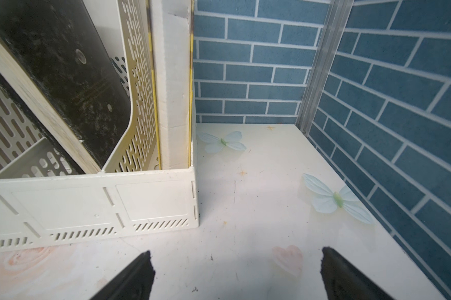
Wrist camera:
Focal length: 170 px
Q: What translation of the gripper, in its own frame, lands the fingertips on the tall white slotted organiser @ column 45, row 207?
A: left 19.0 cm / down 3.3 cm / forward 7.1 cm
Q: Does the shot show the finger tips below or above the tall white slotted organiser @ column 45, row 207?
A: below
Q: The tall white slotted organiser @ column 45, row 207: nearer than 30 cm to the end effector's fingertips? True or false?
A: true
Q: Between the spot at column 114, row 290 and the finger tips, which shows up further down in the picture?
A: the spot at column 114, row 290
